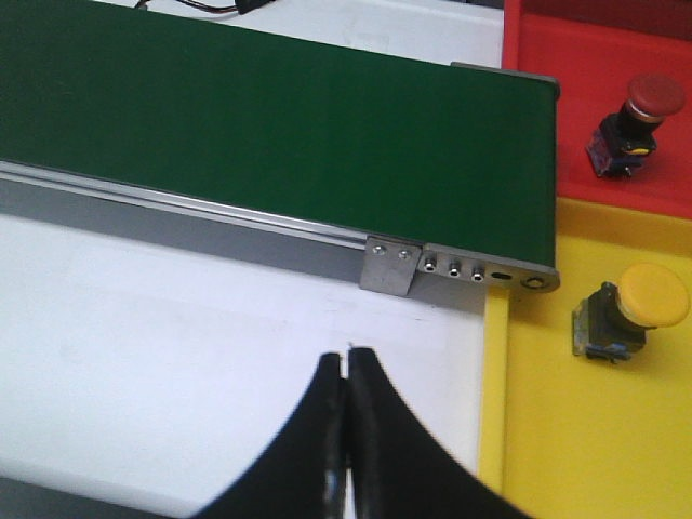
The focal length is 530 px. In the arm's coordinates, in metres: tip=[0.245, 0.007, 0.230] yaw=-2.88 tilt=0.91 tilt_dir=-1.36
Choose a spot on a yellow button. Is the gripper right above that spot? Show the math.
Yellow button: at (654, 297)
Going straight down, the gripper lands at: (335, 506)
Error right in the image ≈ 0.174 m
Error up in the image ≈ 0.094 m
Image right, in the arm's axes = (cos(yaw), sin(yaw)) = (cos(-2.88), sin(-2.88)) = (-0.966, -0.259)
Image up, in the arm's axes = (-sin(yaw), cos(yaw)) = (0.259, -0.966)
Move = error right × image right + error up × image up = 0.174 × (-0.966, -0.259) + 0.094 × (0.259, -0.966) = (-0.144, -0.136) m
Target = tip + move = (0.245, 0.007) + (-0.144, -0.136) = (0.101, -0.129) m
Length of the move = √((-0.144)² + (-0.136)²) = 0.198 m
Lined up (within 0.02 m)? 0.198 ≥ 0.02, so no
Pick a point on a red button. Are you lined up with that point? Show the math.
Red button: at (656, 94)
Going straight down, the gripper lands at: (335, 506)
Error right in the image ≈ 0.220 m
Error up in the image ≈ 0.244 m
Image right, in the arm's axes = (cos(yaw), sin(yaw)) = (cos(-2.88), sin(-2.88)) = (-0.966, -0.259)
Image up, in the arm's axes = (-sin(yaw), cos(yaw)) = (0.259, -0.966)
Move = error right × image right + error up × image up = 0.220 × (-0.966, -0.259) + 0.244 × (0.259, -0.966) = (-0.149, -0.293) m
Target = tip + move = (0.245, 0.007) + (-0.149, -0.293) = (0.096, -0.286) m
Length of the move = √((-0.149)² + (-0.293)²) = 0.329 m
Lined up (within 0.02 m)? 0.329 ≥ 0.02, so no
